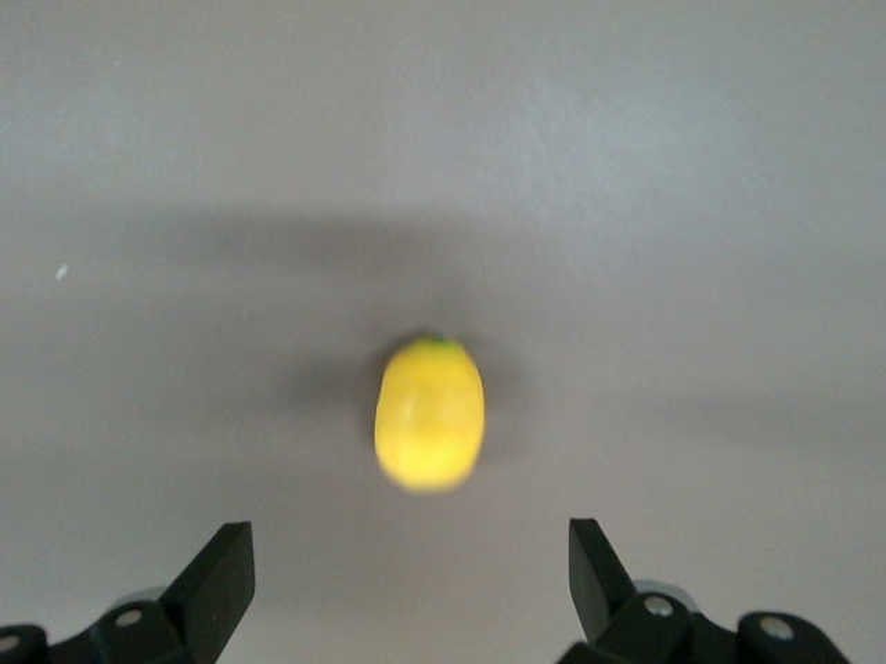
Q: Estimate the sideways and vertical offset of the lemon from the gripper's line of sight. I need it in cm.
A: 0.4 cm to the right, 0.4 cm up
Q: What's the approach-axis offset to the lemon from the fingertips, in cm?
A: 11.4 cm
